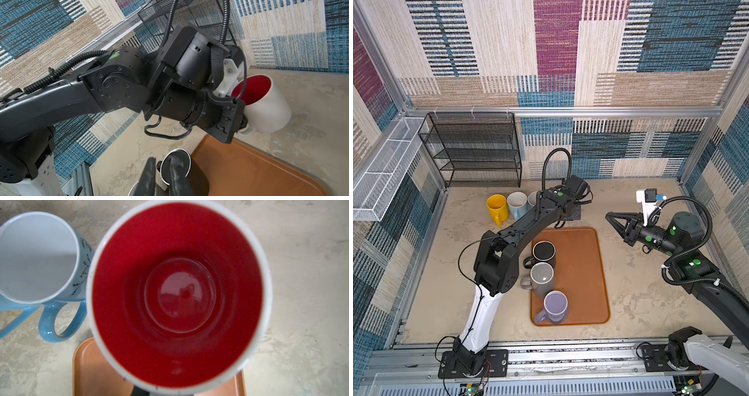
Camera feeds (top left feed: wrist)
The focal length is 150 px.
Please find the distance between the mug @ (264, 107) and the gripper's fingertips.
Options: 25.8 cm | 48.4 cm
25.8 cm
